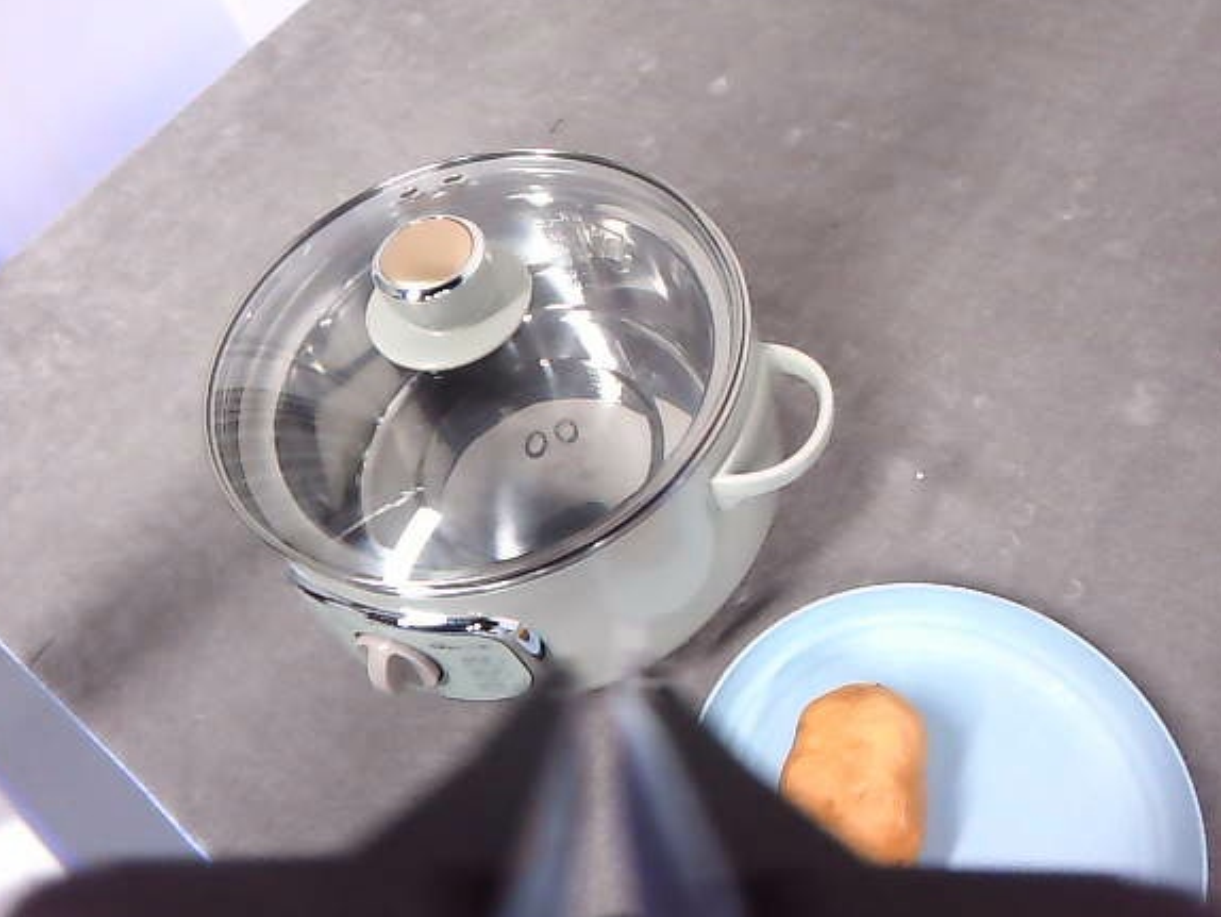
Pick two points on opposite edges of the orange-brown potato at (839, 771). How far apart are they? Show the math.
Physical size ≈ 5.3 cm
Opposite edges: (783, 770), (924, 774)
Apparent size = √((924 − 783)² + (774 − 770)²) = 141 px
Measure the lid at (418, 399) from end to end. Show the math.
Physical size ≈ 23.9 cm
Opposite edges: (230, 494), (725, 247)
Apparent size = √((725 − 230)² + (494 − 247)²) = 553 px
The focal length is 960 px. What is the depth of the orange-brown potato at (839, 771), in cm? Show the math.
Depth = focal length × physical size / apparent size = 960 × 5.3 / 141 = 36.1 cm
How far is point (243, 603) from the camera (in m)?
0.545
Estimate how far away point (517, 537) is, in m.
0.493
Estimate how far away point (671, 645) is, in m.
0.437
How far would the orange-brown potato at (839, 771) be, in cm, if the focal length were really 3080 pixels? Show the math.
Depth = focal length × physical size / apparent size = 3080 × 5.3 / 141 = 115.8 cm
